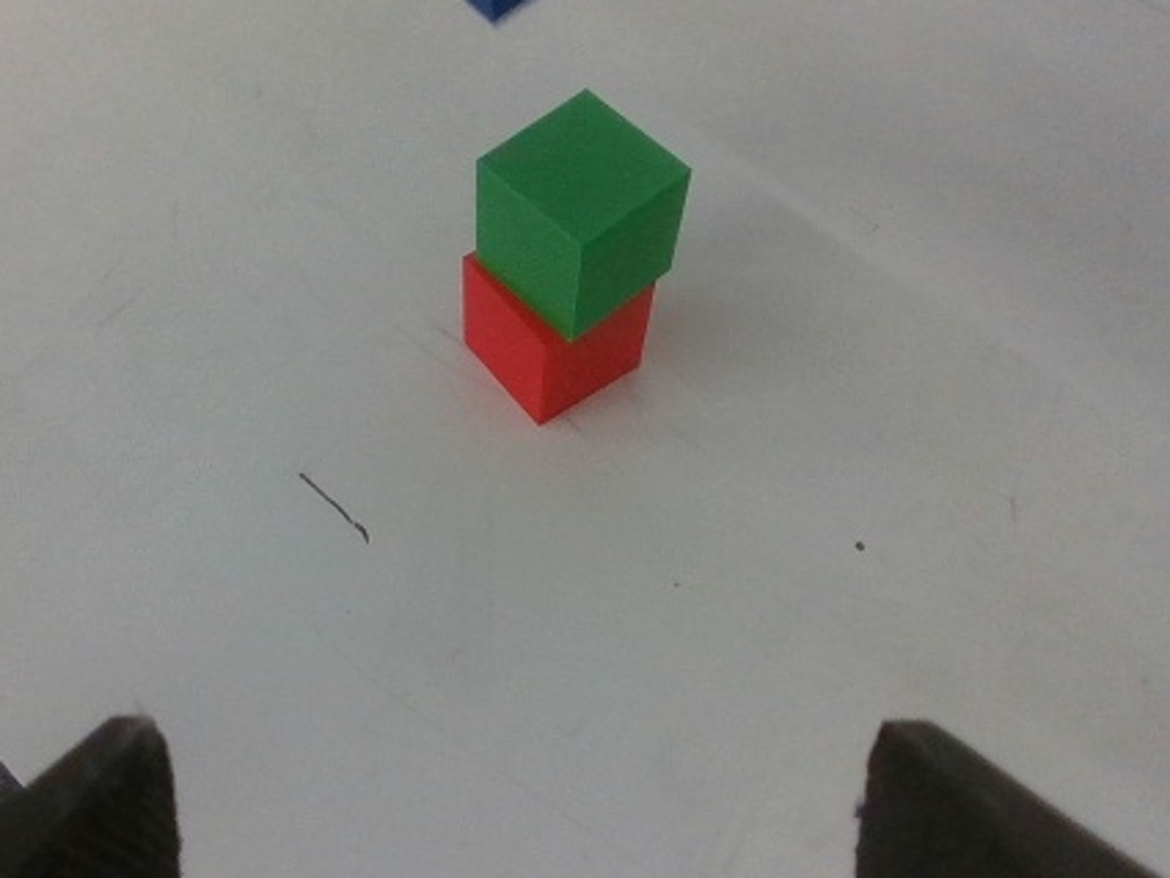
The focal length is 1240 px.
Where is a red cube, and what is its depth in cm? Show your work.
Position in the image: (551, 370)
Endpoints: (465, 331), (638, 363)
Size in the image = √((638 - 465)² + (363 - 331)²) = 176 px
Real size ≈ 6.8 cm
Depth = focal length · real size / size in the image = 1240 · 6.8 / 176 = 47.9 cm
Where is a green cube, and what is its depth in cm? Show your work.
Position in the image: (582, 185)
Endpoints: (510, 286), (645, 136)
Size in the image = √((645 - 510)² + (286 - 136)²) = 202 px
Real size ≈ 6.7 cm
Depth = focal length · real size / size in the image = 1240 · 6.7 / 202 = 41.1 cm
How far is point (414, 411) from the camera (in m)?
0.478
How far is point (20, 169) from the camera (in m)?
0.541
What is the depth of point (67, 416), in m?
0.478
